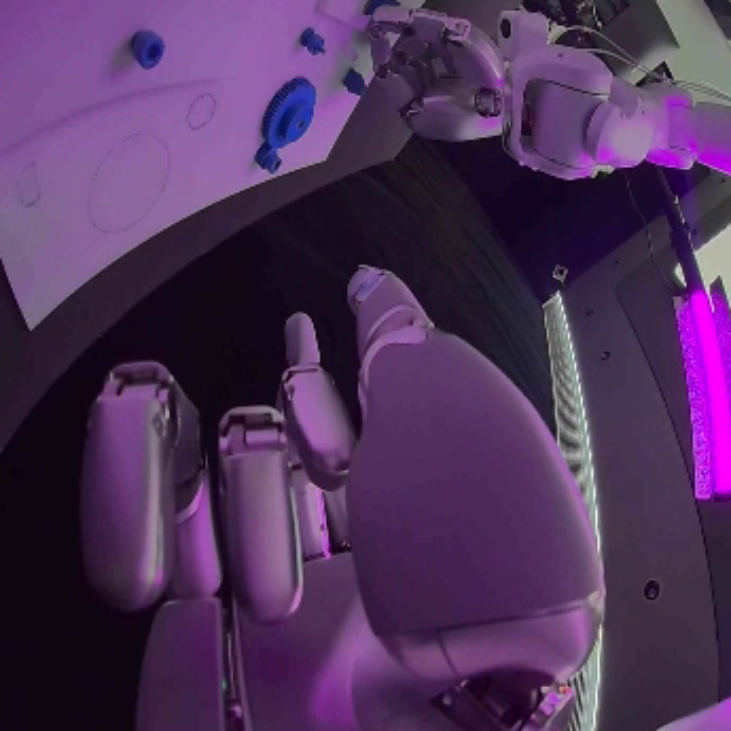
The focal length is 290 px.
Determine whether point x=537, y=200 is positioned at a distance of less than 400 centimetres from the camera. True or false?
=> True.
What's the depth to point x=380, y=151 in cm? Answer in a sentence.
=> The camera sees point x=380, y=151 at a depth of 61.7 centimetres.
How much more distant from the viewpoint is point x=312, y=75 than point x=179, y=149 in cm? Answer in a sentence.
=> The range offset of point x=312, y=75 beyond point x=179, y=149 is 6.0 centimetres.
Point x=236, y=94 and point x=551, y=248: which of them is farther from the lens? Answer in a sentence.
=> Depth comparison of point x=236, y=94 and point x=551, y=248: the farther is point x=551, y=248.
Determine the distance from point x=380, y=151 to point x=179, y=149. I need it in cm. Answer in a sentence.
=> The distance separating point x=380, y=151 and point x=179, y=149 is roughly 56.4 centimetres.
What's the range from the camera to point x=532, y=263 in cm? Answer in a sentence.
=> In this image, the depth of point x=532, y=263 is roughly 222.6 centimetres.
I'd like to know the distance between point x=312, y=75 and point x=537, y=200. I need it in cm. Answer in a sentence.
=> distance from point x=312, y=75 to point x=537, y=200 is roughly 255.7 centimetres
